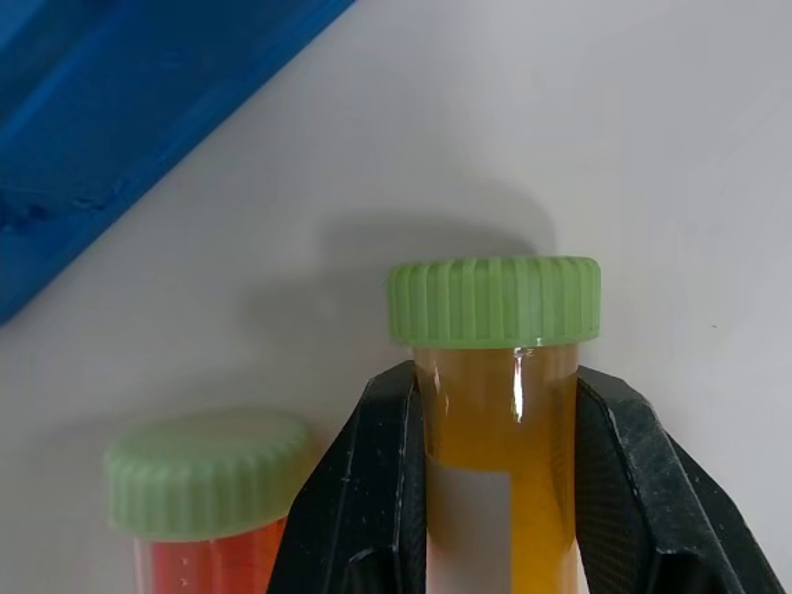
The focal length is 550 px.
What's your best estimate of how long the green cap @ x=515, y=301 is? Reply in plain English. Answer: Maybe 3 centimeters.
